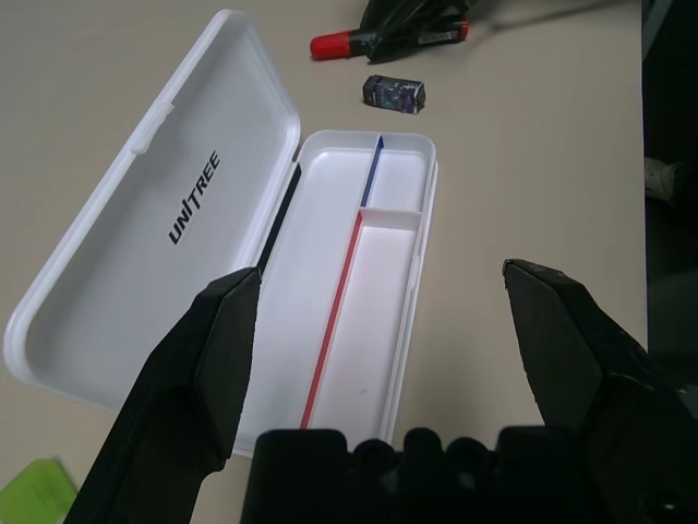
### Pixel column 453, row 116 and pixel column 615, row 212: which is further from the camera?
pixel column 453, row 116

### How far does pixel column 45, row 479 lie from the point of view of this shot? Roughly is fine.
0.19 m

### Pixel column 317, row 242 vs pixel column 209, row 259, which is nearer the lens?
pixel column 209, row 259

### what depth is pixel column 320, row 234 at
Roughly is fine.
0.25 m

### Give me the depth of pixel column 238, row 85. Roughly is fine.
0.22 m

